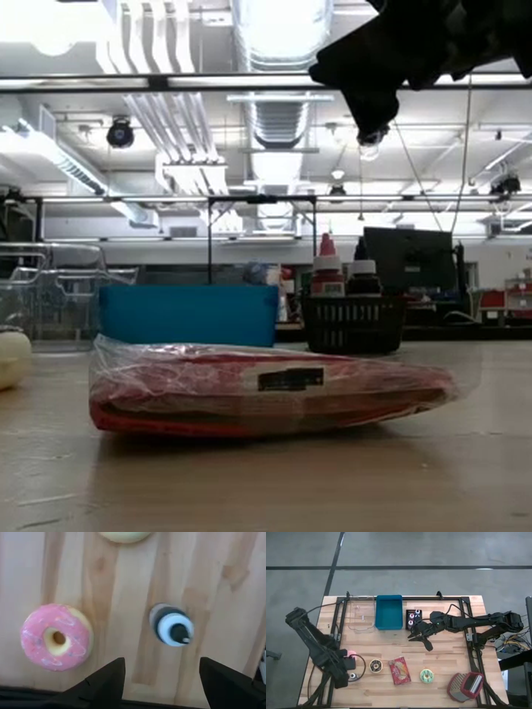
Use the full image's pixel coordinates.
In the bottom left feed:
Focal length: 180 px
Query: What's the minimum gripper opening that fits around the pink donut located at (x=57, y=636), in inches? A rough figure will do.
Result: About 3 inches
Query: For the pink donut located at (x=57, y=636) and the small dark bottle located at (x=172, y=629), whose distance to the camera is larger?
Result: The pink donut
